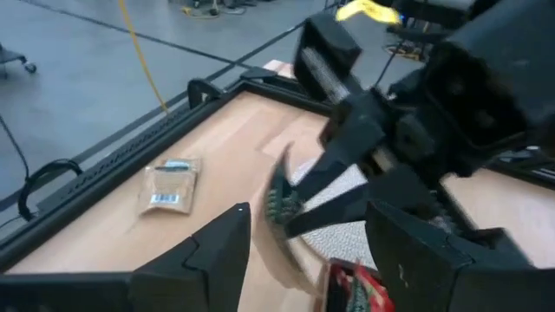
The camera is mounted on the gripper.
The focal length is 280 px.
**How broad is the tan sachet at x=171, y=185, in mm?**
It's about 65 millimeters across.

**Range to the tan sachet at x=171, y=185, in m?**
I'd estimate 0.365 meters.

